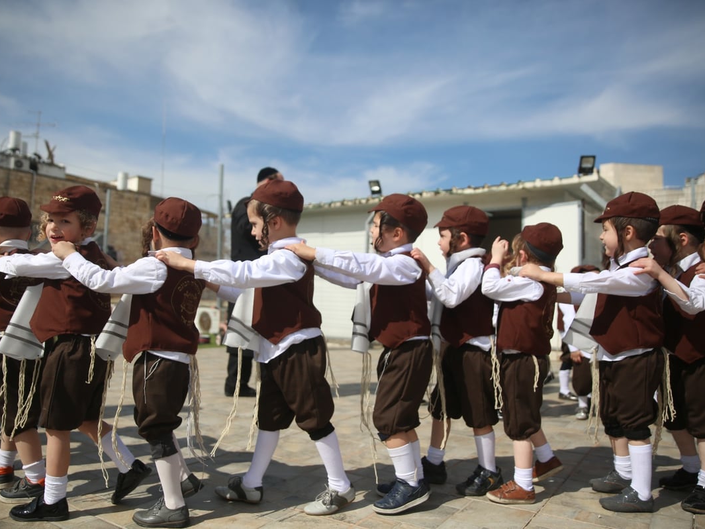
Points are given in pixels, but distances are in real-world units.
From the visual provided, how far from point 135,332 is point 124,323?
0.69 ft

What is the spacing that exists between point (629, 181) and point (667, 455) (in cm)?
2234

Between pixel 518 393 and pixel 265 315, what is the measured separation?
1.60 metres

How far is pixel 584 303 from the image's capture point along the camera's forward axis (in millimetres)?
3462

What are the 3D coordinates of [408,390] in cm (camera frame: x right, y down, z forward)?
(32, 72, 309)

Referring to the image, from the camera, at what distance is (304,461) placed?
4.03m

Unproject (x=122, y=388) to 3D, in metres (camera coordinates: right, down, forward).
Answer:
(-1.26, 0.68, 3.02)

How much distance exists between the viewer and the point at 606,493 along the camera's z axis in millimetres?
3406

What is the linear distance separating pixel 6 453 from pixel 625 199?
4094 millimetres

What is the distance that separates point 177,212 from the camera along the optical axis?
3032mm

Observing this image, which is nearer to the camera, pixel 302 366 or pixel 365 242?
pixel 302 366

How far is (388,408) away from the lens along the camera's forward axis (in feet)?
10.1

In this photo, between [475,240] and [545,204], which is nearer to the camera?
[475,240]

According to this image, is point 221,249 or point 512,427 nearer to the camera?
point 512,427

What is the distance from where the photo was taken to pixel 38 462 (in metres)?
3.25

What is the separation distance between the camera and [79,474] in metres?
3.73

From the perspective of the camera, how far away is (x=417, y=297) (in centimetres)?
321

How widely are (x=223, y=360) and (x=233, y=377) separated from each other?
407 centimetres

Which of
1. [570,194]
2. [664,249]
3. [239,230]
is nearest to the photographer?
[664,249]

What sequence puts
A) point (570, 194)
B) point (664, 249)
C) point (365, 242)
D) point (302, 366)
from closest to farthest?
point (302, 366)
point (664, 249)
point (570, 194)
point (365, 242)

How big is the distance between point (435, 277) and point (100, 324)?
77.6 inches

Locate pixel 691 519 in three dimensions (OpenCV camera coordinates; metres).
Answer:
(1.89, 1.42, 2.98)

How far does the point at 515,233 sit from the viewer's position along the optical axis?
43.3ft
